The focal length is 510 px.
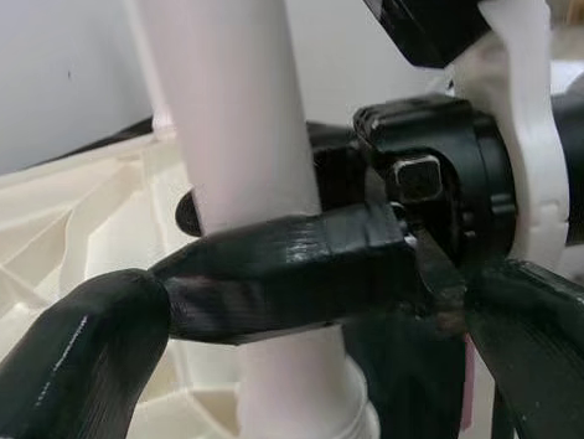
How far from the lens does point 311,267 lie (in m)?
0.10

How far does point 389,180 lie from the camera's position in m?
0.13

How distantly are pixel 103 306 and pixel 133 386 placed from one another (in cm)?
1.6

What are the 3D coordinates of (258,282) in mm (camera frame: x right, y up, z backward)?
(-7, -12, -100)

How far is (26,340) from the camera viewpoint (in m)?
0.07

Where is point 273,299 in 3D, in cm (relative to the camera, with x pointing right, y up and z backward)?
(-0.4, -1.6, -10.0)

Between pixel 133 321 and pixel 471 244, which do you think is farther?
pixel 471 244

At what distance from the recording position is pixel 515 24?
116 mm

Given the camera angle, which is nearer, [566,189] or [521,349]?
[521,349]

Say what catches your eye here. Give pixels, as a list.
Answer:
- leg [231, 94]

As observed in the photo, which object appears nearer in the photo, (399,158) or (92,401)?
(92,401)

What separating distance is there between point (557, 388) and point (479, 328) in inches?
1.06

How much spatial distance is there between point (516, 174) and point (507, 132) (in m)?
0.01

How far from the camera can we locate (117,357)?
0.07 meters

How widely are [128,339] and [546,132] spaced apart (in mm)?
107

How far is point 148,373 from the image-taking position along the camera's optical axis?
3.60 inches

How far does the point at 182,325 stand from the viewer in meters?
0.10

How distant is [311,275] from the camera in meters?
0.10
